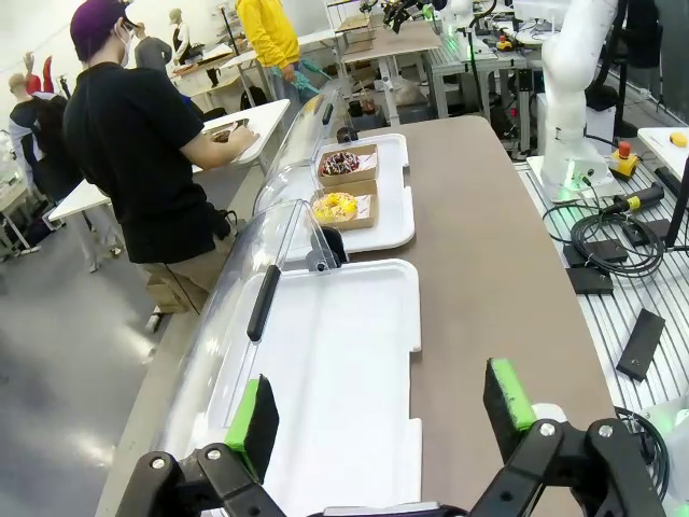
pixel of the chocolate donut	(341, 163)
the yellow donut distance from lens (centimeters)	77.3
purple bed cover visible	NO
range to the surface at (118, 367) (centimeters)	190.4
